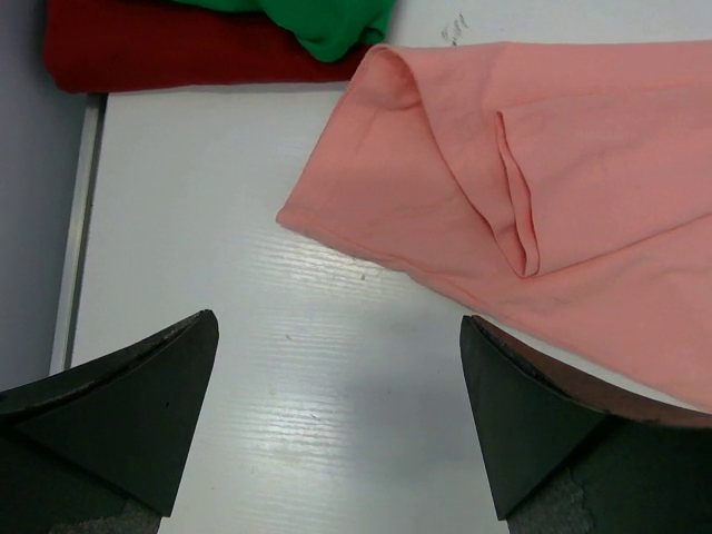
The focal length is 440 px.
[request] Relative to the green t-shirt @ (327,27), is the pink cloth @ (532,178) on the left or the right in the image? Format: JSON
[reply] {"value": "right"}
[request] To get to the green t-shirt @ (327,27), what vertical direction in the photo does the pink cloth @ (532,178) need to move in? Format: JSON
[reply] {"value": "up"}
